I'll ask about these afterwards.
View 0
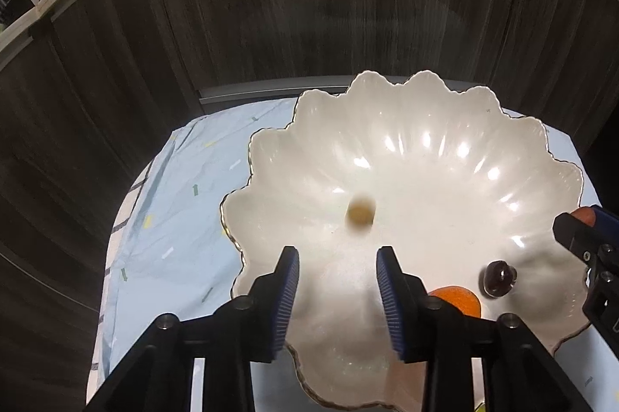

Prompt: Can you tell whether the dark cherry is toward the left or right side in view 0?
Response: right

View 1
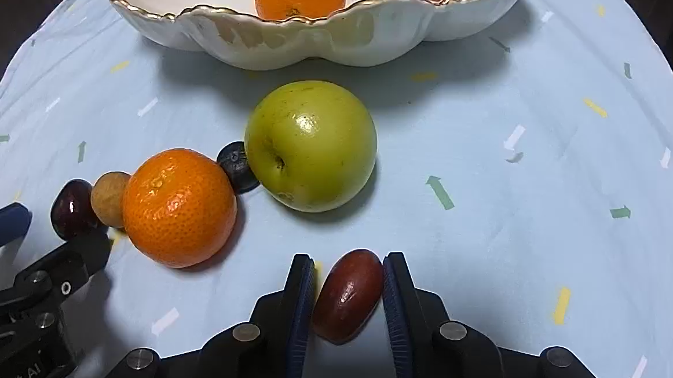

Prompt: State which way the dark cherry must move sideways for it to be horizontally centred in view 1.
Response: right

